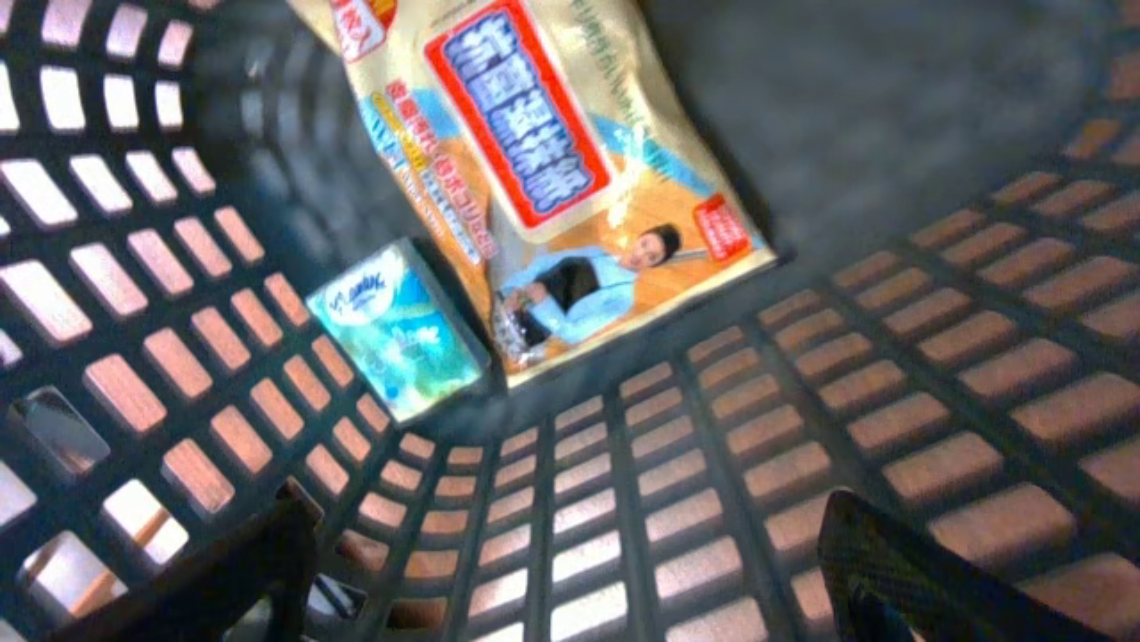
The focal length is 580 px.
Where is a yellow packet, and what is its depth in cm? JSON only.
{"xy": [544, 152], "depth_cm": 24.0}
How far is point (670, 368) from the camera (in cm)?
26.7
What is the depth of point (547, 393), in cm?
29.5
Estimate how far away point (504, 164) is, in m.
0.24
